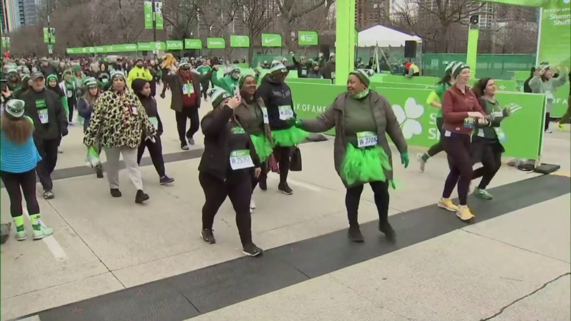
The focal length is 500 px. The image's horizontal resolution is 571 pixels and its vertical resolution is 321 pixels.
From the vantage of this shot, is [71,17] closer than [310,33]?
Yes

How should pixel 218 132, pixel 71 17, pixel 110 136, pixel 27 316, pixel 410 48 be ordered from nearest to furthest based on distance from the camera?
pixel 71 17 < pixel 27 316 < pixel 218 132 < pixel 110 136 < pixel 410 48

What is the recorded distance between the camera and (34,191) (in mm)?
4961

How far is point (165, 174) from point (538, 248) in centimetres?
566

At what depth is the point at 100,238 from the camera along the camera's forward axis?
5094 millimetres

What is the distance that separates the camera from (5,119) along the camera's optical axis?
4.87ft

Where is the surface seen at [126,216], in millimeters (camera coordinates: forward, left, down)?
(5805, 1857, 655)

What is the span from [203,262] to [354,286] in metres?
1.40

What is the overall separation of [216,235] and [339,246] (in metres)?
1.30

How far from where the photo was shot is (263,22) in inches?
116

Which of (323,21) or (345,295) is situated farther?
(323,21)

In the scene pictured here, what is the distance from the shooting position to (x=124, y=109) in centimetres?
604

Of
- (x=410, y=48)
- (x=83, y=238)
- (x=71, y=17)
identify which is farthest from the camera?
(x=410, y=48)

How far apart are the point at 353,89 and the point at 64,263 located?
9.99ft

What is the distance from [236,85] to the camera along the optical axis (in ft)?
20.7

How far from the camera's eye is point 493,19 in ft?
13.0

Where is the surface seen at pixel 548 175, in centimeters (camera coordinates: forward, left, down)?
(446, -236, 13)

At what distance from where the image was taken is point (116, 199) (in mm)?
6531

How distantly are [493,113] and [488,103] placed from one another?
26 centimetres

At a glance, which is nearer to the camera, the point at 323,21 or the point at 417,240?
the point at 417,240

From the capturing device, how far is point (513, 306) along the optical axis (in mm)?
3502

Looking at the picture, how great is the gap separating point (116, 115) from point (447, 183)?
13.2 feet

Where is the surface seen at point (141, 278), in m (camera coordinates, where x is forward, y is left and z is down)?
(4.13, 1.20, 0.98)
